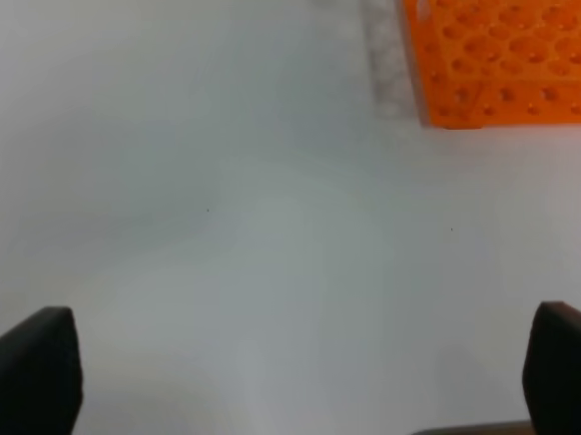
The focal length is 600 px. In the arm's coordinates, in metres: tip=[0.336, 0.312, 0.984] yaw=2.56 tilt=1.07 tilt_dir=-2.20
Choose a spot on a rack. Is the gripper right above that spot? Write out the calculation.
Rack: at (509, 46)
Where the gripper would land: below the picture
Gap right in the picture ≈ 0.169 m
Gap up in the picture ≈ 0.299 m
Picture right, in the arm's axes = (cos(yaw), sin(yaw)) = (cos(2.56), sin(2.56)) = (-0.836, 0.549)
Picture up, in the arm's axes = (-sin(yaw), cos(yaw)) = (-0.549, -0.836)
Move = gap right × picture right + gap up × picture up = 0.169 × (-0.836, 0.549) + 0.299 × (-0.549, -0.836) = (-0.305, -0.157) m
New position = tip + move = (0.336, 0.312) + (-0.305, -0.157) = (0.031, 0.155) m
Distance to move = √((-0.305)² + (-0.157)²) = 0.343 m
Lined up (within 0.02 m)? 0.343 ≥ 0.02, so no
